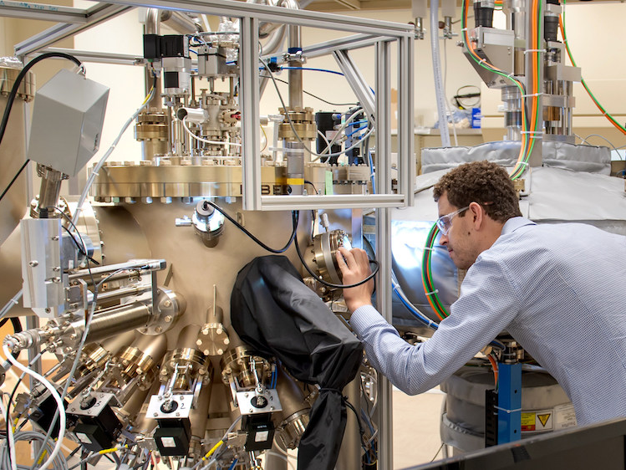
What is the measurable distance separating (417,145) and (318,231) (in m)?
3.35

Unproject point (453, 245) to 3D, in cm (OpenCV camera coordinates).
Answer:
(37, 3, 187)

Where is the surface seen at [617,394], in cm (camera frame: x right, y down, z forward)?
(64, 34, 152)

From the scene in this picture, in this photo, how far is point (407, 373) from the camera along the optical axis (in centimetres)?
161

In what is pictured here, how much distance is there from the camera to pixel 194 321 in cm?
171

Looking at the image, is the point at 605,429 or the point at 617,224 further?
the point at 617,224

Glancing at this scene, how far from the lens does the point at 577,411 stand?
1.60m

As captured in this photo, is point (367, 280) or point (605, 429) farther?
point (367, 280)

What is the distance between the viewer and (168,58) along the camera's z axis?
164 centimetres

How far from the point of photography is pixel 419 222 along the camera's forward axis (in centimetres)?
219

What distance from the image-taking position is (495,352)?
2.09 m

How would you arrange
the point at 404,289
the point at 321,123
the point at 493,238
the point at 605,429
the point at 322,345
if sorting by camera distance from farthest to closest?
the point at 321,123 → the point at 404,289 → the point at 493,238 → the point at 322,345 → the point at 605,429

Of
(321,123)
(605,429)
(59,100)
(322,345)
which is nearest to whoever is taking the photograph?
(605,429)

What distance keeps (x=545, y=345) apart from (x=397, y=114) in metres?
0.64

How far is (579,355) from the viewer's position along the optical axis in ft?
5.16

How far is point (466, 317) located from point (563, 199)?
31.1 inches

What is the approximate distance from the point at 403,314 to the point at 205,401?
0.78 metres

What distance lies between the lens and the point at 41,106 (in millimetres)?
1186

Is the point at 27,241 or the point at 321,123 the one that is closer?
the point at 27,241

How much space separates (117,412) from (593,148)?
1.87 metres

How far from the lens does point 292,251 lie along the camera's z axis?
5.94ft

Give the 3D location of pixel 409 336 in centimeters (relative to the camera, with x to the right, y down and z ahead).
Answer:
(31, 33, 230)

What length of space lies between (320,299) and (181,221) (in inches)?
14.7
